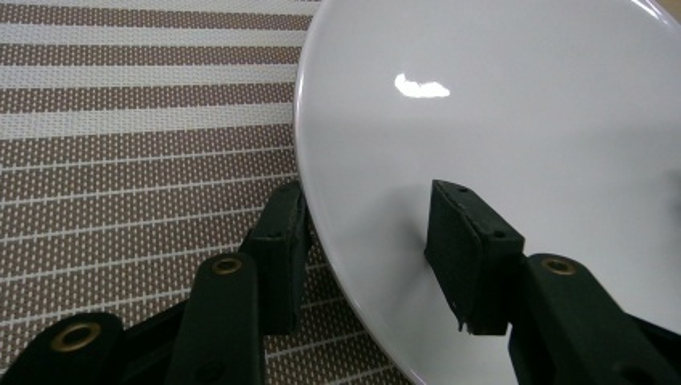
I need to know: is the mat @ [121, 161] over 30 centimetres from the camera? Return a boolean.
False
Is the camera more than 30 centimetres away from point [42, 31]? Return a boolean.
False
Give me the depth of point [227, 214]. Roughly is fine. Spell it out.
Thirteen centimetres.
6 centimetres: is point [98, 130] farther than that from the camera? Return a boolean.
True
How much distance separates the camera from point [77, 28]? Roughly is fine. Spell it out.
Fifteen centimetres.
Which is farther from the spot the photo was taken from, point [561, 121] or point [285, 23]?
Point [285, 23].
